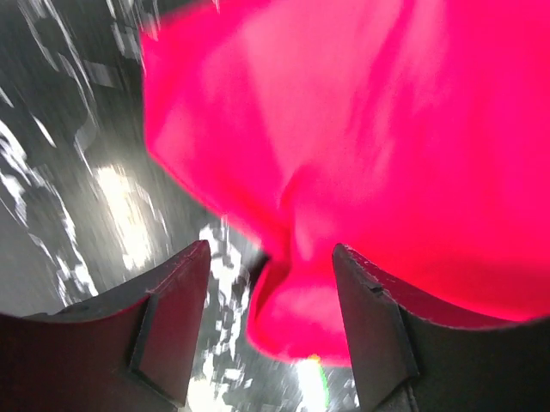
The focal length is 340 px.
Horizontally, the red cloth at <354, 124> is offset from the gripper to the right.
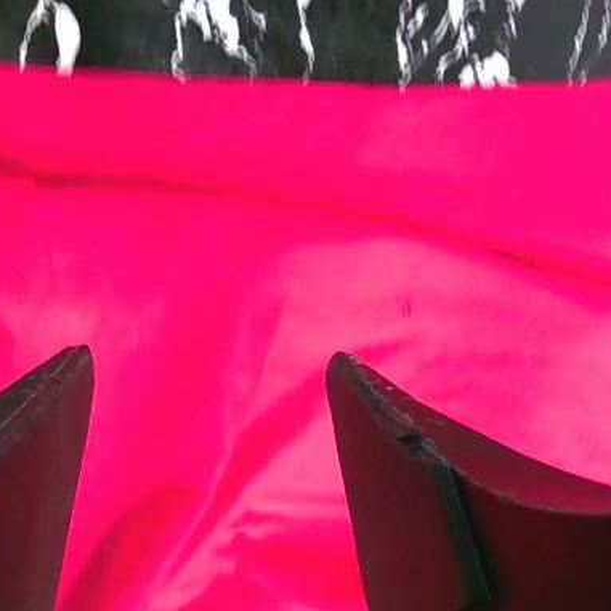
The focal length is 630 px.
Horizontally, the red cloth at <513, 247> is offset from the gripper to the right.
